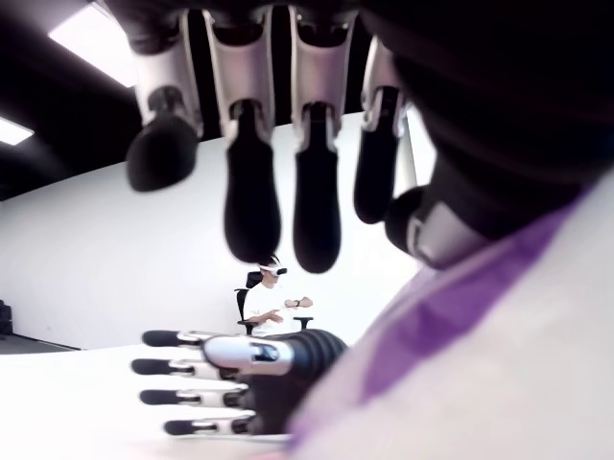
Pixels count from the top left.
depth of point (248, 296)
3.08 m
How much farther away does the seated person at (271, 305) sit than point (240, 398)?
2.86 m
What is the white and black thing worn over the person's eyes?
A VR headset
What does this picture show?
Two black and silver robot hands are in the foreground, with a person wearing a white headset sitting in a chair behind them.
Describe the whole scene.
Black and silver robotic hands reach into view above a white surface, and a blurry white and purple item fills the lower right. In the background, a person in a white shirt and a headset sits in a black chair. Behind them is a plain white wall under a dark ceiling with bright light panels.
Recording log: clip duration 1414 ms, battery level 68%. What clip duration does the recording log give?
The clip duration is 1414 ms.
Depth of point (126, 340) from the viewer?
3.54 m
